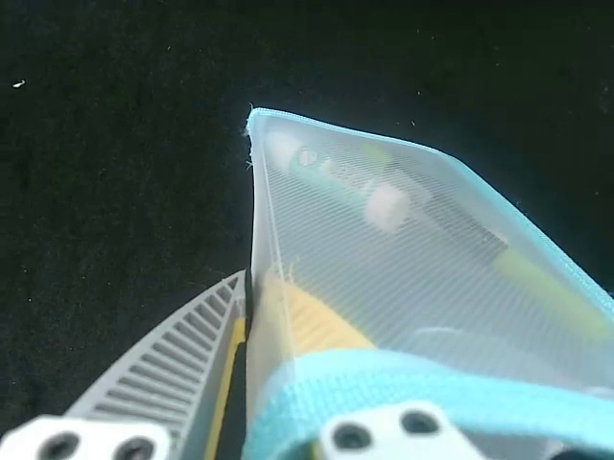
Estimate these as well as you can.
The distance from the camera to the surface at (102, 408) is 8.3 centimeters.
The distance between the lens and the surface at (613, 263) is 27.7 centimeters.
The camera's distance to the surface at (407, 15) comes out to 27.8 centimeters.
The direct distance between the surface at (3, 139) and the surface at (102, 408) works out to 24.0 centimeters.
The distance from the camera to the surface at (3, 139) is 25.7 centimeters.
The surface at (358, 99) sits 27.4 centimeters from the camera.
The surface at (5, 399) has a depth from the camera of 24.8 centimeters.
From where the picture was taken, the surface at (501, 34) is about 28.1 centimeters away.
